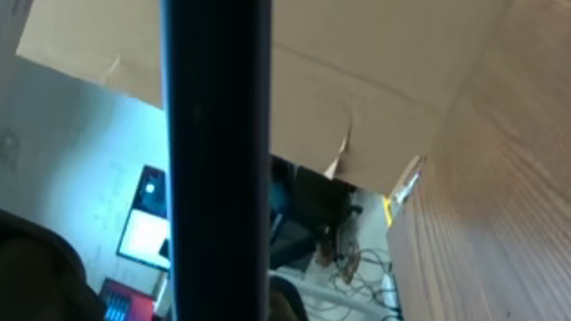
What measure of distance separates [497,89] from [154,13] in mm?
466

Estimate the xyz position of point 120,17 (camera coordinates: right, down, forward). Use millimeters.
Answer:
(-239, -207, 822)

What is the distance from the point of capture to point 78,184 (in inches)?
179.54

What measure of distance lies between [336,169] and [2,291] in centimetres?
65.3

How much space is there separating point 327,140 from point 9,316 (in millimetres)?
637

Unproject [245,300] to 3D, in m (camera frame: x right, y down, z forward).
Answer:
(-0.005, 0.015, 0.067)

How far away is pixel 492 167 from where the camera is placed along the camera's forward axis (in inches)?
24.58

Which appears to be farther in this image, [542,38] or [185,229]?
[542,38]

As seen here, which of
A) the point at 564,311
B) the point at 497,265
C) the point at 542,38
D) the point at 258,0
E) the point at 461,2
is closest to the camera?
the point at 258,0

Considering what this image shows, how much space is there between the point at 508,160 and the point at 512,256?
106 millimetres

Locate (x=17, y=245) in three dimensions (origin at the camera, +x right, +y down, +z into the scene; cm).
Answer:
(-13.2, 4.2, 28.5)

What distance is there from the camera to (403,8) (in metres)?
0.749

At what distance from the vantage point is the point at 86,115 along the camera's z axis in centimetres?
437.1

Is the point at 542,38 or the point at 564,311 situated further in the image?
the point at 542,38

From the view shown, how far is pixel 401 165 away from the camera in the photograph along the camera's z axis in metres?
0.857

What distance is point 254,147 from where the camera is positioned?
62 mm

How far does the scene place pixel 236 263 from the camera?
0.216 feet

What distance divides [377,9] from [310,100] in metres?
0.157

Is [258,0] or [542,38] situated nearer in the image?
[258,0]

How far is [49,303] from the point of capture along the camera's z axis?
27.6 centimetres

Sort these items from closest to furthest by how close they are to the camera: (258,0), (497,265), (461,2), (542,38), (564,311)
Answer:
(258,0), (564,311), (497,265), (542,38), (461,2)

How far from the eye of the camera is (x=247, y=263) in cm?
6.6
